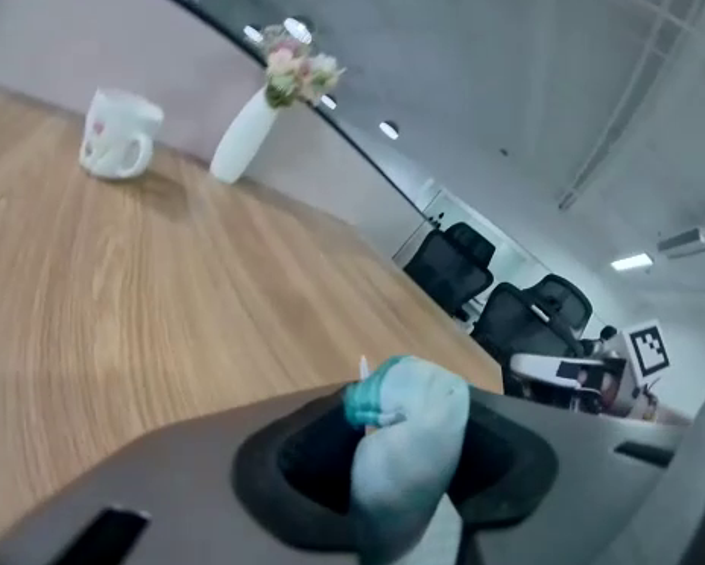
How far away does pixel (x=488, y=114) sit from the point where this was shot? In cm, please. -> Somewhere near 299.7 cm.
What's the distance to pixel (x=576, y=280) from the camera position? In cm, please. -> 328.1 cm.
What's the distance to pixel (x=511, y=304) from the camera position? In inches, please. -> Its depth is about 34.5 in.
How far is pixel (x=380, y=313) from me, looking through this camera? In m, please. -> Close to 0.441 m.
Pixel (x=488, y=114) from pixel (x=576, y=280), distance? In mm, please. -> It's about 3701 mm.
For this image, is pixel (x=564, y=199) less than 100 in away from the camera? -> No
